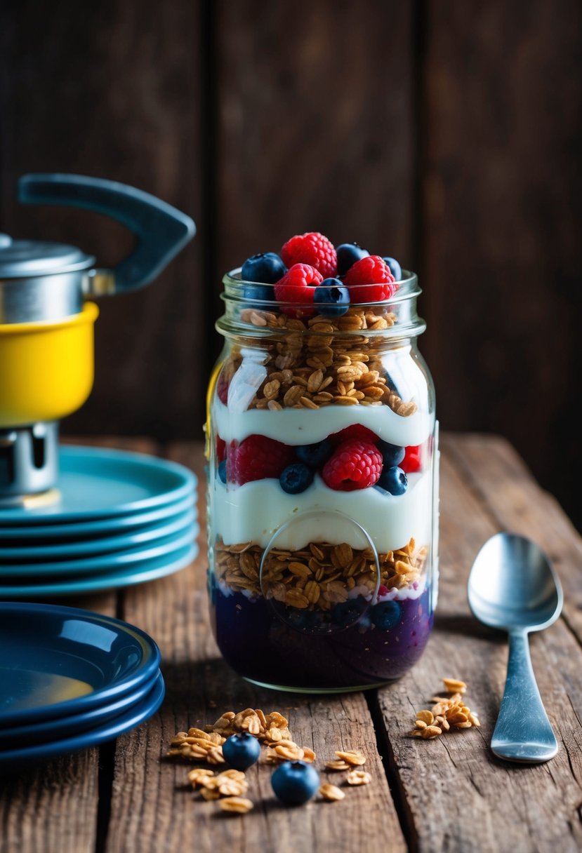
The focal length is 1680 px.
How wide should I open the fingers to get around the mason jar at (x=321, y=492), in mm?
76mm
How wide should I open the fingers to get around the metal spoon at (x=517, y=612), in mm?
30mm
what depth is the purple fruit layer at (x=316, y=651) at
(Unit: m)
I'd say 0.573m.
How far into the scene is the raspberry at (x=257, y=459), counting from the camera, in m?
Its depth is about 0.565m.
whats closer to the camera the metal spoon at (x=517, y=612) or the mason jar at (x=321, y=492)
The mason jar is the nearer one.
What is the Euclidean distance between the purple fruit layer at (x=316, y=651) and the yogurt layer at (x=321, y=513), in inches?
About 1.9in.
